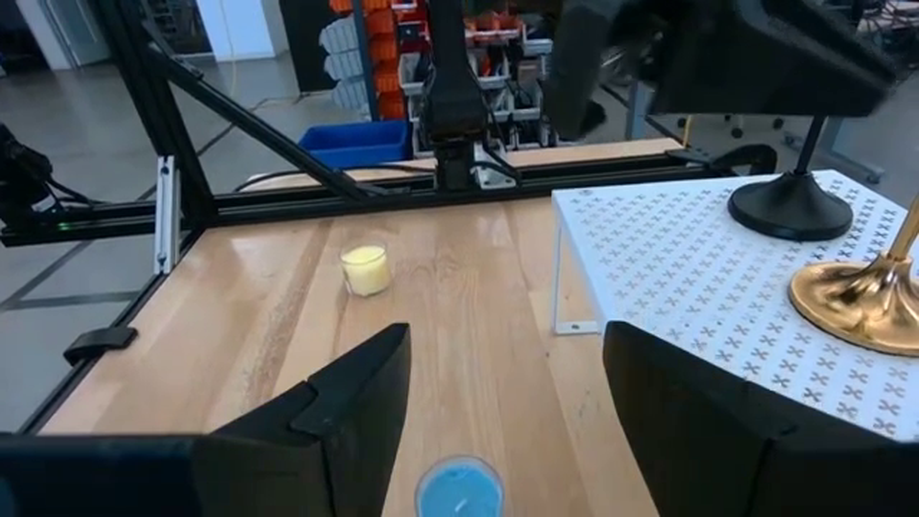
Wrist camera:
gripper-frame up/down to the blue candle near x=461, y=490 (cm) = down: 16.3
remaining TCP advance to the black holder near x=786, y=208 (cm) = 18.3
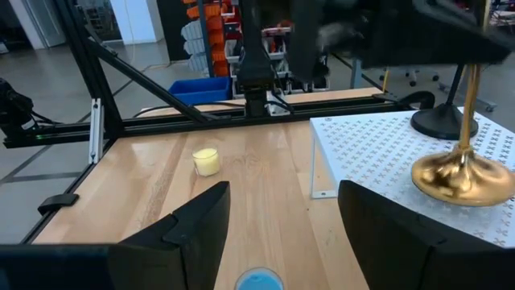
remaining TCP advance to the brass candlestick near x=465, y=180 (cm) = 7.9
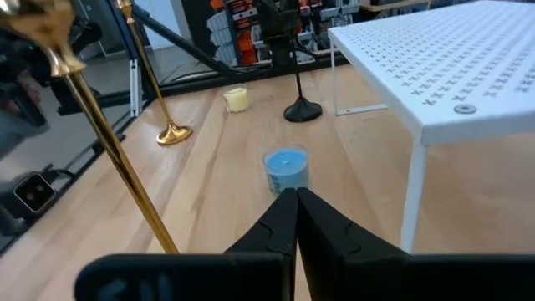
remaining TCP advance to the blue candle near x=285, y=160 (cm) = 19.4
